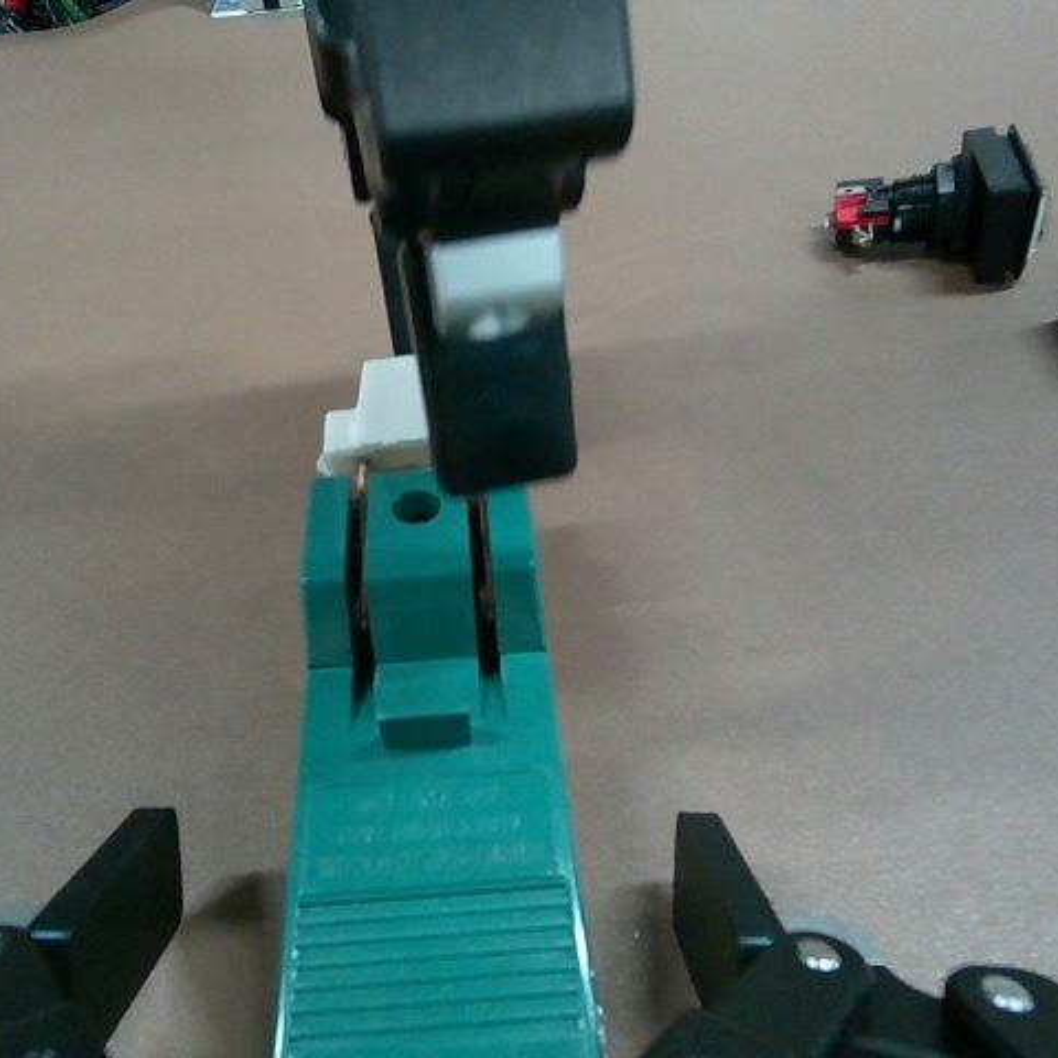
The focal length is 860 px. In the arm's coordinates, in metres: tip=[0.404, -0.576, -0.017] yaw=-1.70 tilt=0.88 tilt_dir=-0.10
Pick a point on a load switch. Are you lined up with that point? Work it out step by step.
Load switch: pixel (430, 882)
Spot straight below the gripper: (427, 861)
Offset right in the picture ≈ 0.005 m
Offset up in the picture ≈ -0.022 m
Picture right, in the arm's axes = (cos(yaw), sin(yaw)) = (cos(-1.70), sin(-1.70)) = (-0.129, -0.992)
Picture up, in the arm's axes = (-sin(yaw), cos(yaw)) = (0.992, -0.129)
Move = offset right × picture right + offset up × picture up = 0.005 × (-0.129, -0.992) + (-0.022) × (0.992, -0.129) = (-0.022, -0.002) m
Target = tip + move = (0.404, -0.576) + (-0.022, -0.002) = (0.382, -0.578) m
Distance to move = √((-0.022)² + (-0.002)²) = 0.022 m
Lined up (within 0.02 m)? 0.022 ≥ 0.02, so no
